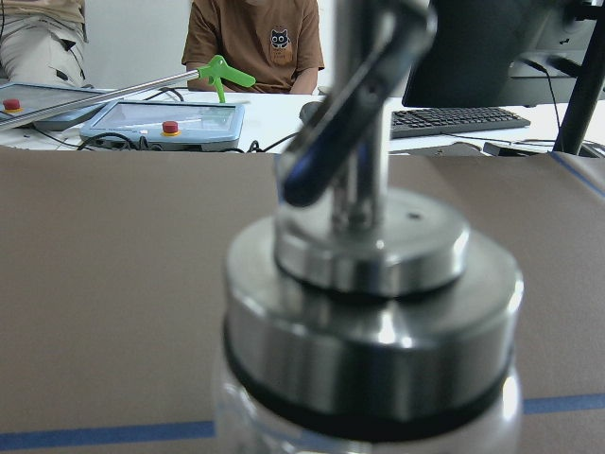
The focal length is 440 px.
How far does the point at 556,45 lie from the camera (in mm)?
711

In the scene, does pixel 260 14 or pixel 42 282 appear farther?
pixel 260 14

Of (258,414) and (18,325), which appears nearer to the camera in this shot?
(258,414)

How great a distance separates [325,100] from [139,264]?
10.74 inches

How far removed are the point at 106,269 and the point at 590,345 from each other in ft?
1.233

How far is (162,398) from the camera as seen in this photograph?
0.258 meters

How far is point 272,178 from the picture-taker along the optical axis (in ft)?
1.709

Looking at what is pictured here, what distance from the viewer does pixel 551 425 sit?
0.259 m

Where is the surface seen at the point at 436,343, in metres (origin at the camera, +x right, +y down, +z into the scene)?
(0.046, 0.041, 0.153)

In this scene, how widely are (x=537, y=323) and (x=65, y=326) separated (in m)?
0.346

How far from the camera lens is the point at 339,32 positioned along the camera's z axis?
14.6 centimetres

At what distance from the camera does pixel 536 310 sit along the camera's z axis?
348mm

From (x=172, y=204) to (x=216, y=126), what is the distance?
46.4cm

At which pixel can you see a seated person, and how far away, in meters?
[255, 39], 1.543 meters

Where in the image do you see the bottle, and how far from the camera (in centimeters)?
[369,349], 14.6 centimeters

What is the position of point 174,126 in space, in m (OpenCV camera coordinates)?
(-0.238, -0.183, 0.805)

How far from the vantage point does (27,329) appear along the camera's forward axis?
0.296 metres

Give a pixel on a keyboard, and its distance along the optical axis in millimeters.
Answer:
(462, 120), 1057 millimeters

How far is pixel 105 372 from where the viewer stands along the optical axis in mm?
271

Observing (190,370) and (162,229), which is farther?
(162,229)

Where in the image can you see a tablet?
(165, 122)
